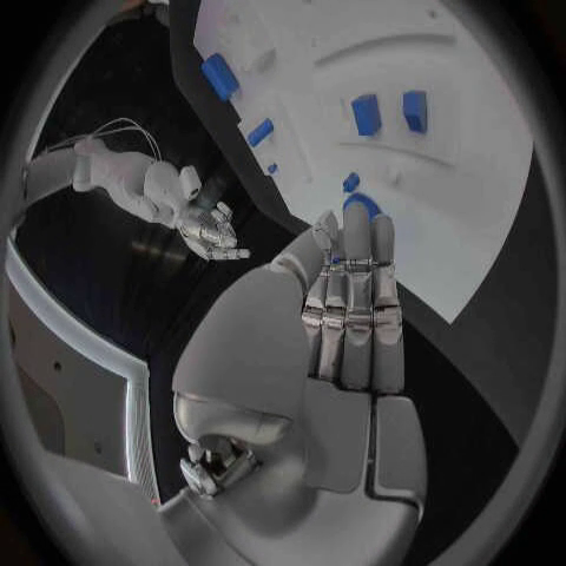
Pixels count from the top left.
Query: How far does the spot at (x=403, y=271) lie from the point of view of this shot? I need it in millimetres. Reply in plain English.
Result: That's 180 mm.
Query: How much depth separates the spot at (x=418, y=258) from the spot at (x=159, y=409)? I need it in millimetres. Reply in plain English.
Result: 943 mm, approximately.
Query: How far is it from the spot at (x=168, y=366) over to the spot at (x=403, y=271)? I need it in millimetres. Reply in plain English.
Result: ~1895 mm
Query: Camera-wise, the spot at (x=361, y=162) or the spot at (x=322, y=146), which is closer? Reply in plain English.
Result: The nearer one is the spot at (x=361, y=162).
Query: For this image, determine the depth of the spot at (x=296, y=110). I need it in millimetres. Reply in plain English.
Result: I'd say 141 mm.
